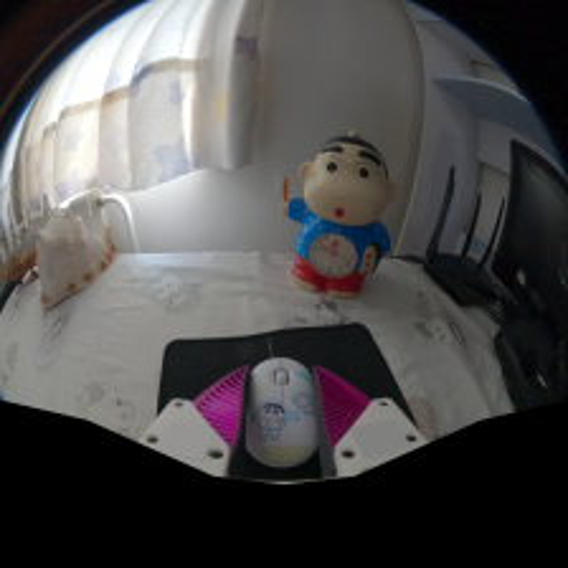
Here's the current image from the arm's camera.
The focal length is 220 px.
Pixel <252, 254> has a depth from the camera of 39.0 centimetres.
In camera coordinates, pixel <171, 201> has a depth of 54.9 centimetres.
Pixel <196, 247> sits 64.9 centimetres from the camera.
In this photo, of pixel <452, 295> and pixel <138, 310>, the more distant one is pixel <452, 295>.
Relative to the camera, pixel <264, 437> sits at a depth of 10.3 centimetres.
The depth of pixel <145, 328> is 23.8 centimetres.
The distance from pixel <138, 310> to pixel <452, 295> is 53.3 centimetres.
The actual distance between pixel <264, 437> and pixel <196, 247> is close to 63.8 centimetres.
